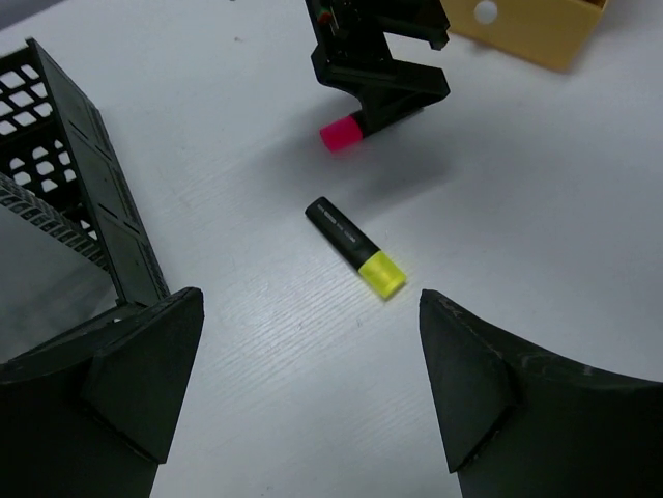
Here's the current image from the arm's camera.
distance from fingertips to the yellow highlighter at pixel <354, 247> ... 198 millimetres
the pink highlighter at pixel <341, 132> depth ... 377 millimetres
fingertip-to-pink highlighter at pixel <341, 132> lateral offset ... 20 millimetres right
